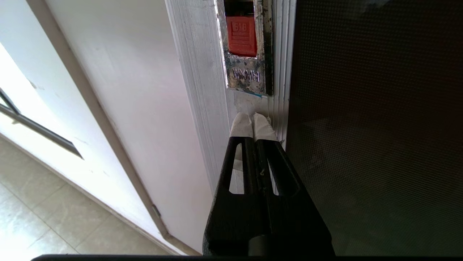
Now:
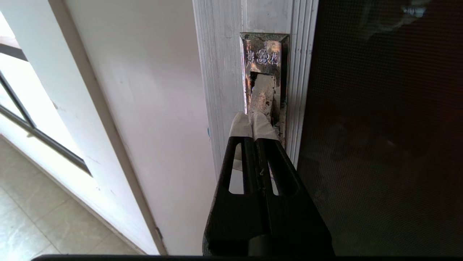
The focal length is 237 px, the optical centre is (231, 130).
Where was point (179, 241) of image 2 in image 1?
[178, 218]
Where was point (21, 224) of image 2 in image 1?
[18, 212]
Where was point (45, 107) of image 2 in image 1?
[25, 91]
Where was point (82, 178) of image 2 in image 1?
[74, 162]
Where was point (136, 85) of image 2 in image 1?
[114, 52]
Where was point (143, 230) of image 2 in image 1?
[140, 209]
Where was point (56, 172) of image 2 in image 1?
[47, 158]
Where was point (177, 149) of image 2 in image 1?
[164, 120]
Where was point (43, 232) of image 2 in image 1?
[42, 218]
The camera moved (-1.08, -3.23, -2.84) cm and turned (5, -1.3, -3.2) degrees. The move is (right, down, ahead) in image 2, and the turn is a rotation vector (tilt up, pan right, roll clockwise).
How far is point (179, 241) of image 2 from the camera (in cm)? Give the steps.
Match in image 1: (178, 218)
Lens distortion: small
Without the rotation = (178, 218) rotated by (-5, 1.3, 3.2) degrees = (176, 239)
Disparity in x = 176 − 179 = -3 px, too small to triangulate
Estimated depth ≈ 102.1 cm
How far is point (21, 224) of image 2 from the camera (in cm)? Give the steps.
Match in image 1: (18, 212)
Lens distortion: small
Without the rotation = (18, 212) rotated by (-5, 1.3, 3.2) degrees = (16, 222)
Disparity in x = 16 − 21 = -5 px, too small to triangulate
Estimated depth ≈ 178.6 cm
